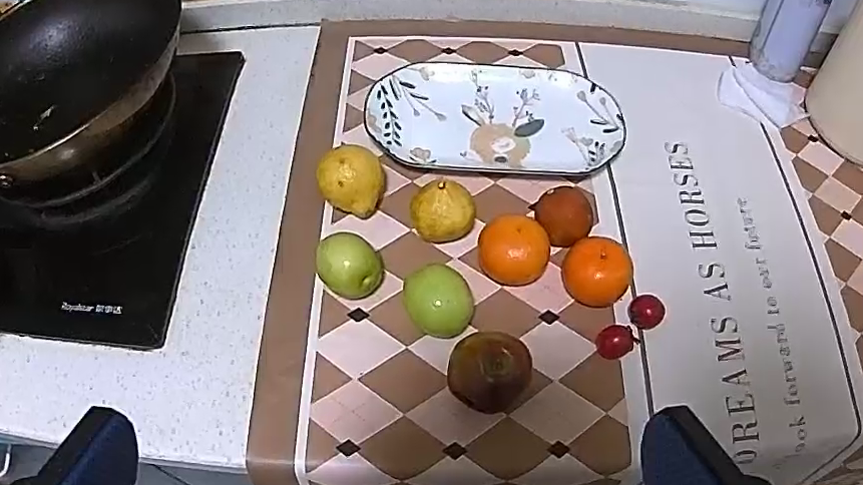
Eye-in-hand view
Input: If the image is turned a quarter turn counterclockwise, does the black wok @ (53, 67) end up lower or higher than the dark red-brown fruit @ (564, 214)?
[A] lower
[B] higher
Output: [A] lower
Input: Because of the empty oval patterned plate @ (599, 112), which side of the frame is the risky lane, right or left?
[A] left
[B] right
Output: [B] right
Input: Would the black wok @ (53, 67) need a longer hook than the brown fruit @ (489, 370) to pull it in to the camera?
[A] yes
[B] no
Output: [A] yes
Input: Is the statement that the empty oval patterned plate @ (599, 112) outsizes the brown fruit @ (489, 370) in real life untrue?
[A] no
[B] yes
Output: [A] no
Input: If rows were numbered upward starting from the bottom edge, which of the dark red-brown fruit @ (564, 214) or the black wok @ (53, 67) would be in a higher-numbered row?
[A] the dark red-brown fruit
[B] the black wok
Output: [B] the black wok
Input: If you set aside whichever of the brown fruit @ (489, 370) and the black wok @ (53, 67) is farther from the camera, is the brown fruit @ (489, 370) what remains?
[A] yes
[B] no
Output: [A] yes
